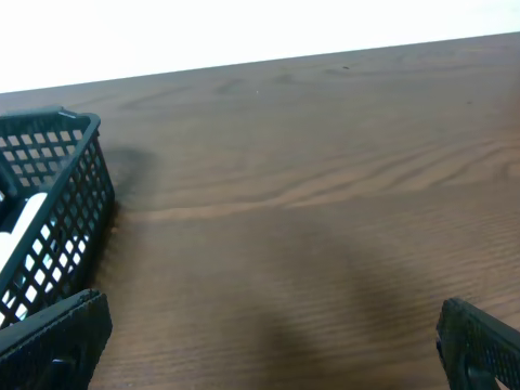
Along the tool's pointing axis, how far past the tip is the black basket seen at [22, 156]?
0.250 m
does the gripper need to shift right to line up with the black basket
True or false?
False
